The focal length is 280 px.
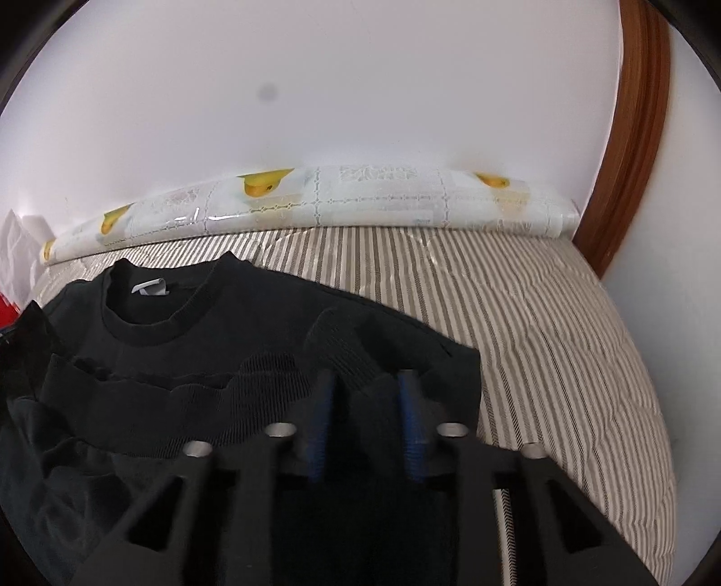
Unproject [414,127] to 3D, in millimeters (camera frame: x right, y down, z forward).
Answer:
(49, -175, 239)

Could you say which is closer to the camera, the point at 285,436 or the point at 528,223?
the point at 285,436

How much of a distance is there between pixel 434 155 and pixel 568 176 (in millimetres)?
182

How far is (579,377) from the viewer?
0.504 ft

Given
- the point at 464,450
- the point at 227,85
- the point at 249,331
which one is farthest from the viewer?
the point at 227,85

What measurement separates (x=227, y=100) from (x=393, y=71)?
0.169 meters

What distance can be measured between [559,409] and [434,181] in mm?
222

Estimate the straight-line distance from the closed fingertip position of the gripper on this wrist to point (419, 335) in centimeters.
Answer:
4.7

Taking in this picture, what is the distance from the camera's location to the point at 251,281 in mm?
193

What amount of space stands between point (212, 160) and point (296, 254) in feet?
0.543

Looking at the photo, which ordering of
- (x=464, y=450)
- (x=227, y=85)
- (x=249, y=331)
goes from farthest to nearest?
(x=227, y=85), (x=249, y=331), (x=464, y=450)

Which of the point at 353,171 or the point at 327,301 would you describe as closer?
the point at 327,301

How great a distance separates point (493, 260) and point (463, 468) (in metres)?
0.208

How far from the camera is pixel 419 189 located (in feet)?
0.798

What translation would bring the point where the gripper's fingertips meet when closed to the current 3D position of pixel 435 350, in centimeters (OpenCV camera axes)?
(3.9, -0.9, 2.6)

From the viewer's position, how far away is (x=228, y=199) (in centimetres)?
24.3

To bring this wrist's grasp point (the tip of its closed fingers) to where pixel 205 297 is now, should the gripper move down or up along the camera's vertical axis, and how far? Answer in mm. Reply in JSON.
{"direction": "up", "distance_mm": 40}

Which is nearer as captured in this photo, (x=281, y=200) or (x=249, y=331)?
(x=249, y=331)

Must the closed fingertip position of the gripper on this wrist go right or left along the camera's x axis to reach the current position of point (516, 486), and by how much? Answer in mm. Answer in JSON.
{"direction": "right", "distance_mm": 43}

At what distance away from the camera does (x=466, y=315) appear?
19.1 cm

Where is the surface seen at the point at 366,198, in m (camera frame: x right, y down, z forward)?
(0.001, -0.094, 0.243)

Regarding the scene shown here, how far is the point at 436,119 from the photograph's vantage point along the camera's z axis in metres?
0.231

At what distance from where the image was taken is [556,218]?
0.242 meters

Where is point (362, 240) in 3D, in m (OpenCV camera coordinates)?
(-0.003, -0.054, 0.245)

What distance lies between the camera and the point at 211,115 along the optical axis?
215 millimetres

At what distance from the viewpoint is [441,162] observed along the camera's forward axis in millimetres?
264

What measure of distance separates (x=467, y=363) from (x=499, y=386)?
31mm
